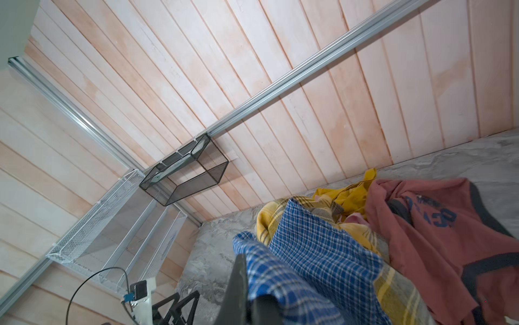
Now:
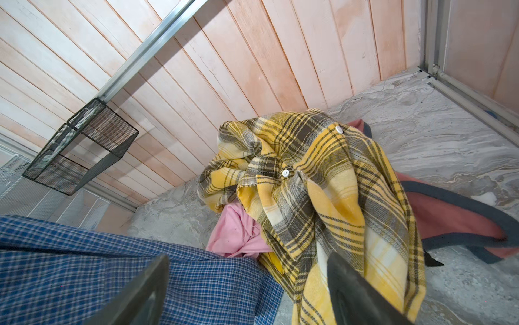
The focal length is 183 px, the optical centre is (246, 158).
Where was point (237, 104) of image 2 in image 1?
[318, 145]
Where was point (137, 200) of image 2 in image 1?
[203, 216]
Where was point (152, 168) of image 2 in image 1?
[224, 190]
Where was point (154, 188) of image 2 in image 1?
[221, 208]
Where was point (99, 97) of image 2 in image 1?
[207, 133]
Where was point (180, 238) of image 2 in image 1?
hidden
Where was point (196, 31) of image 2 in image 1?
[296, 88]
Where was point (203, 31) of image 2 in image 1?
[302, 87]
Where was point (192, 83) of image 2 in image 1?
[282, 126]
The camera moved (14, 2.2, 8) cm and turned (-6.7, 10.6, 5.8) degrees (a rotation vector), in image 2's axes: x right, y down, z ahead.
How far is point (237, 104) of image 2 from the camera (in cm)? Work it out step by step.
Same point in image 1: (318, 145)
Lens distortion: small
With the camera's turn undone = (318, 145) rotated by (6.7, -10.6, -5.8) degrees = (279, 119)
Shift in x = 279 − 237 = 42 px
Pixels from centre = 279 − 246 = 33 px
Depth = (focal length × move right − pixels from centre × move ahead) ÷ shift = (183 × 14 − 33 × 8) ÷ 42 = (2562 − 264) ÷ 42 = 2298 ÷ 42 = 54.7 cm
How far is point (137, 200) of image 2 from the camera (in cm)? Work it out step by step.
Same point in image 1: (203, 216)
Lens distortion: small
With the camera's turn undone = (203, 216) rotated by (6.7, -10.6, -5.8) degrees = (173, 202)
Shift in x = 173 − 137 = 36 px
Pixels from centre = 173 − 246 = -73 px
Depth = (focal length × move right − pixels from centre × move ahead) ÷ shift = (183 × 14 − (-73) × 8) ÷ 36 = (2562 − (-584)) ÷ 36 = 3146 ÷ 36 = 87.4 cm
